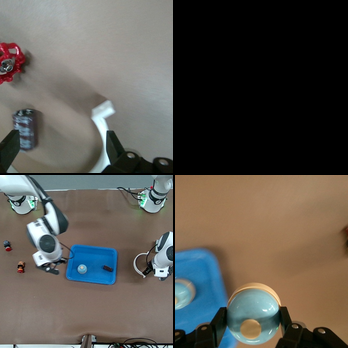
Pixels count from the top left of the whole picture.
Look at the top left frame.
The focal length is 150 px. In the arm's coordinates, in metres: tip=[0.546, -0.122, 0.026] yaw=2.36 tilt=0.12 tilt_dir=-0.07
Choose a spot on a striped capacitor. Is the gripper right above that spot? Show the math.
Striped capacitor: at (27, 129)
Going straight down, the gripper lands at: (66, 125)
Error right in the image ≈ -0.044 m
Error up in the image ≈ 0.006 m, ignoring height (the point only appears below the landing spot because of the viewpoint)
Image right, in the arm's axes = (cos(yaw), sin(yaw)) = (cos(2.36), sin(2.36)) = (-0.710, 0.704)
Image up, in the arm's axes = (-sin(yaw), cos(yaw)) = (-0.704, -0.710)
Move = error right × image right + error up × image up = -0.044 × (-0.710, 0.704) + 0.006 × (-0.704, -0.710) = (0.027, -0.035) m
New position = tip + move = (0.546, -0.122) + (0.027, -0.035) = (0.573, -0.157) m
Length of the move = √(0.027² + (-0.035)²) = 0.044 m
Lined up (within 0.02 m)? 0.044 ≥ 0.02, so no
